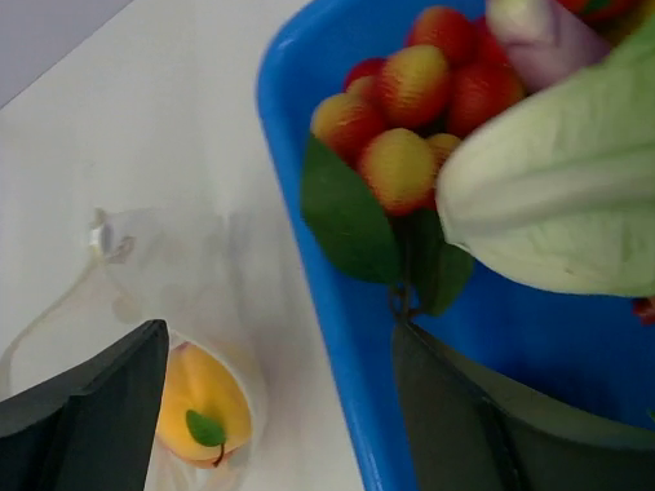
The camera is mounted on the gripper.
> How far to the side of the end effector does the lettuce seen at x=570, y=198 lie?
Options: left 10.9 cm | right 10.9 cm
right 10.9 cm
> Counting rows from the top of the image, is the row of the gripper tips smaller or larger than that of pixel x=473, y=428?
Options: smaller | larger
smaller
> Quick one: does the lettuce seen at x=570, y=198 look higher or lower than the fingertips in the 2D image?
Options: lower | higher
higher
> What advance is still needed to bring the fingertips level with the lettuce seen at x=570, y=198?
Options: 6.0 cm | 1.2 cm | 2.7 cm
6.0 cm
